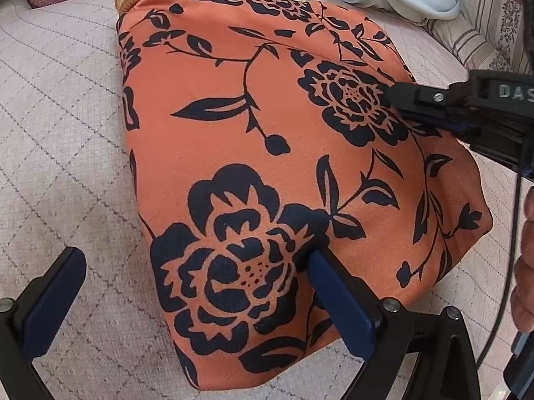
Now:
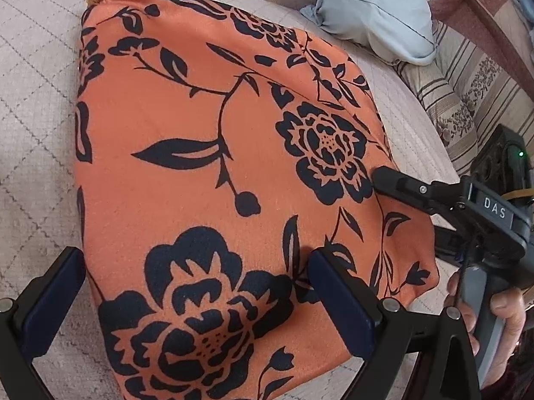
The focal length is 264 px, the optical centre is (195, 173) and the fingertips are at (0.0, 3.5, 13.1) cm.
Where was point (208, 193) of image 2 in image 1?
[239, 137]
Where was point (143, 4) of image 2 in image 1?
[167, 5]
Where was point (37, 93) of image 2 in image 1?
[88, 94]
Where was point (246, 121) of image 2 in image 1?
[269, 79]
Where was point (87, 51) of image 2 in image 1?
[126, 49]
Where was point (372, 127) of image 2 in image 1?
[398, 77]
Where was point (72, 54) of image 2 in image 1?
[115, 58]
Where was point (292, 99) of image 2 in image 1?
[312, 59]
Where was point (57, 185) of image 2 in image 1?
[114, 163]
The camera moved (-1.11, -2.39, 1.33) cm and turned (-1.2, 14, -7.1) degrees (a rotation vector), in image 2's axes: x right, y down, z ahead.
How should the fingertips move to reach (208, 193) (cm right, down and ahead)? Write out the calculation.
In image 1: (239, 137)
Lens distortion: small
With the camera's turn undone = (239, 137) rotated by (1.2, -14, 7.1) degrees = (179, 134)
Disparity in y = 134 − 193 = -59 px
Pixels from centre = 134 − 173 = -39 px
Depth = (focal length × move down − pixels from centre × move ahead) ÷ disparity = (264 × (-2.39) − (-39) × 1.33) ÷ (-59) = (-630.96 − (-51.87)) ÷ (-59) = -579.09 ÷ (-59) = 9.8 cm
Right of the camera = (x − centre x) × depth ÷ focal length = (208 − 195) × 9.8 ÷ 264 = 0.5 cm
Down from the camera = (y − centre y) × depth ÷ focal length = (193 − 173) × 9.8 ÷ 264 = 0.7 cm
Offset = (right, down, depth) − fingertips = (0.5, 0.7, 9.8) − (0.0, 3.5, 13.1) = (0.5, -2.8, -3.3) cm
Would closing now pinch that exact spot? no
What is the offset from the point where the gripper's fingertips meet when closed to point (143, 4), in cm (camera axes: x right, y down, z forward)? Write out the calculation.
In image 1: (167, 5)
Lens distortion: too large to triangulate
Depth by eye ≈ 14.7 cm
Right of the camera ≈ -3.4 cm
Down from the camera ≈ -11.2 cm
Offset = (right, down, depth) − fingertips = (-3.4, -11.2, 14.7) − (0.0, 3.5, 13.1) = (-3.4, -14.7, 1.6) cm
Would closing now pinch that exact spot? no
